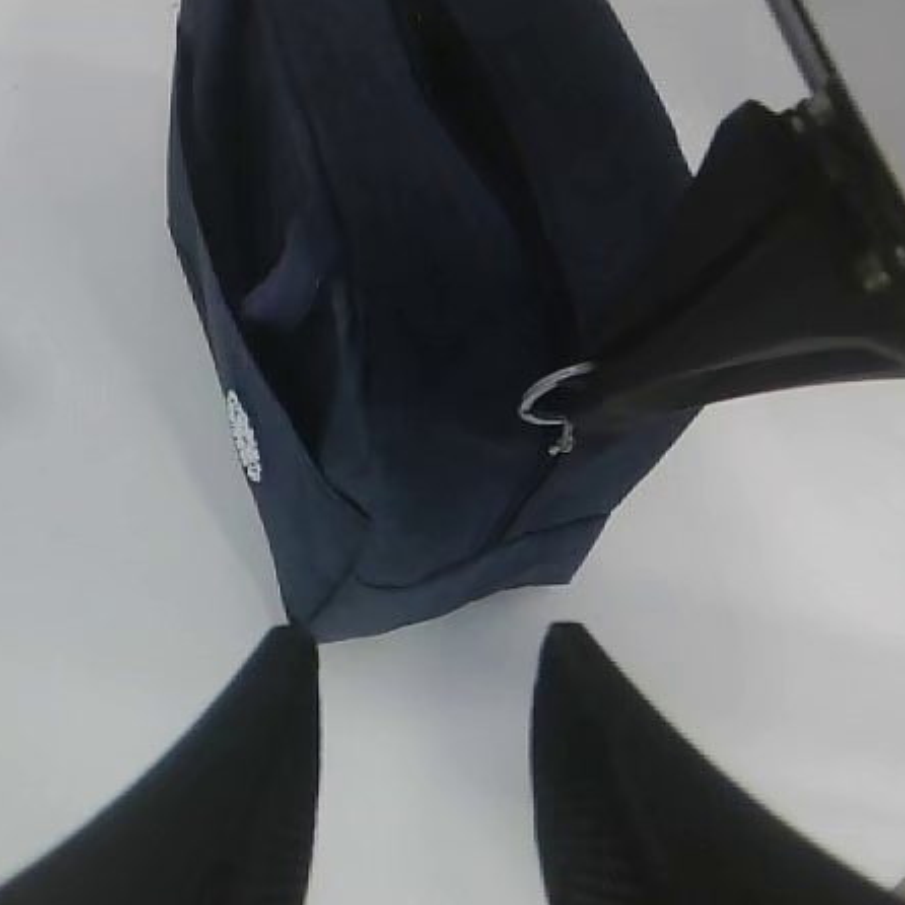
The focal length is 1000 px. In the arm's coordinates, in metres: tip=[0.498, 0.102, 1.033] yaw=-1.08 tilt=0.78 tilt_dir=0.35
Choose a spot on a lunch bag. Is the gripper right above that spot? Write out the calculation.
Lunch bag: at (390, 285)
Going straight down, the gripper lands at: (318, 805)
Gap right in the picture ≈ 0.004 m
Gap up in the picture ≈ 0.110 m
Picture right, in the arm's axes = (cos(yaw), sin(yaw)) = (cos(-1.08), sin(-1.08)) = (0.471, -0.882)
Picture up, in the arm's axes = (-sin(yaw), cos(yaw)) = (0.882, 0.471)
Move = gap right * picture right + gap up * picture up = 0.004 * (0.471, -0.882) + 0.110 * (0.882, 0.471) = (0.099, 0.048) m
Goal = tip + move = (0.498, 0.102) + (0.099, 0.048) = (0.597, 0.150) m
Length of the move = sqrt(0.099^2 + 0.048^2) = 0.110 m
Lined up (within 0.02 m)? 0.110 >= 0.02, so no
